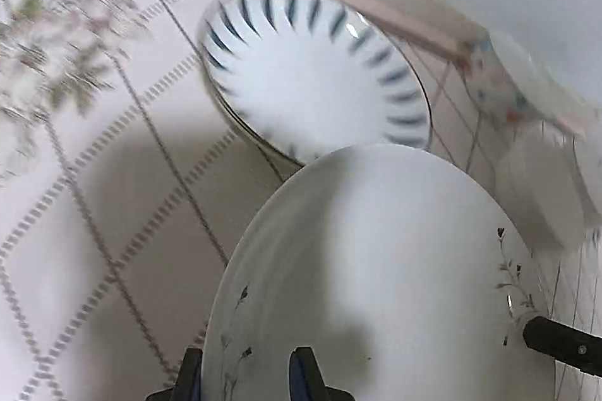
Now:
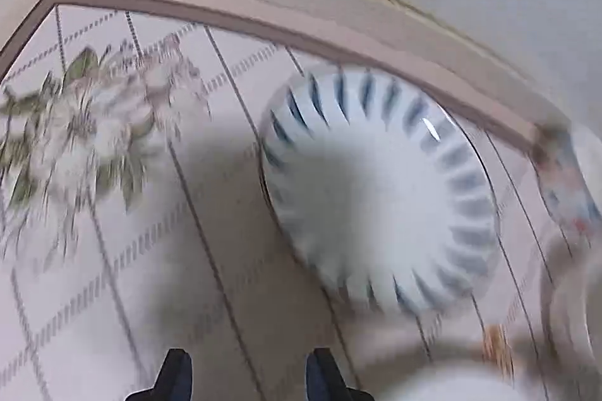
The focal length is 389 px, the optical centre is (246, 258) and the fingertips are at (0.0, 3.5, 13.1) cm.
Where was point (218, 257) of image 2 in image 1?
[172, 150]
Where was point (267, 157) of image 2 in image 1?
[209, 60]
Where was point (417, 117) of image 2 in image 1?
[340, 24]
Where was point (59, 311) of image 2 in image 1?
[22, 217]
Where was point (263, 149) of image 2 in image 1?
[204, 54]
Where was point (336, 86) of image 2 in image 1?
[262, 0]
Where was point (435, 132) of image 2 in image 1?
[358, 35]
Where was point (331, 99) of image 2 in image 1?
[259, 12]
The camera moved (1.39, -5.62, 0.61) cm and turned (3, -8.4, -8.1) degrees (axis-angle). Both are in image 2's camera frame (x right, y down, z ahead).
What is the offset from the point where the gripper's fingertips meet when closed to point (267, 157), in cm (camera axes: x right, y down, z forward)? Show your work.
In image 1: (209, 60)
Lens distortion: too large to triangulate
Estimated depth: about 23.0 cm
Right of the camera = (x - centre x) * depth / focal length = (267 - 246) * 23.0 / 389 = 1.2 cm
Down from the camera = (y - centre y) * depth / focal length = (157 - 258) * 23.0 / 389 = -6.0 cm
Offset = (right, down, depth) - fingertips = (1.2, -6.0, 23.0) - (0.0, 3.5, 13.1) = (1.2, -9.5, 9.9) cm
Is that point where the fingertips would close? no
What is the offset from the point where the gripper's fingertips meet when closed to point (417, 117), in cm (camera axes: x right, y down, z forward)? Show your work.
In image 1: (340, 24)
Lens distortion: too large to triangulate
Estimated depth: about 26.8 cm
Right of the camera: about 13.3 cm
Down from the camera: about -11.0 cm
Offset = (right, down, depth) - fingertips = (13.3, -11.0, 26.8) - (0.0, 3.5, 13.1) = (13.3, -14.5, 13.7) cm
Is that point where the fingertips would close? no
